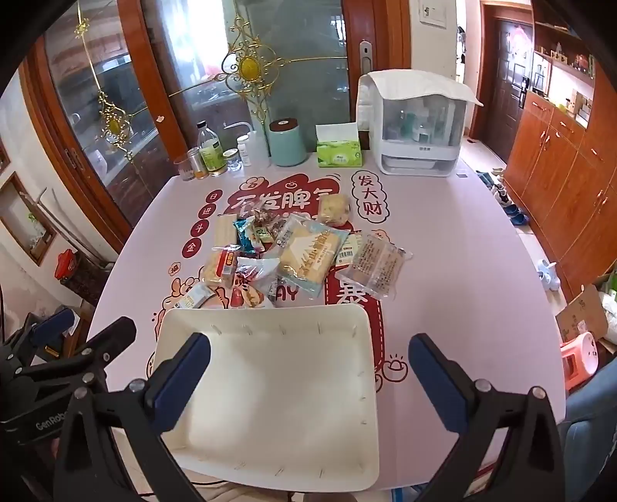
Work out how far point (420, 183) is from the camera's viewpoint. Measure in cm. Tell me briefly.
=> 57.2 centimeters or so.
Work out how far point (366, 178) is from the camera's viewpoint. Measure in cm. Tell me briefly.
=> 60.1 centimeters or so.
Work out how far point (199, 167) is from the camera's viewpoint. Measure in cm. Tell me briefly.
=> 68.9 centimeters or so.
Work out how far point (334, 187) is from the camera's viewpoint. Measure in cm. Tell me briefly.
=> 58.9 centimeters or so.
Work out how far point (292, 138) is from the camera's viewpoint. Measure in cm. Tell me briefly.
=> 60.7 centimeters or so.
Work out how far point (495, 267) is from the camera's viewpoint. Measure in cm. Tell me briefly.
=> 39.4 centimeters or so.
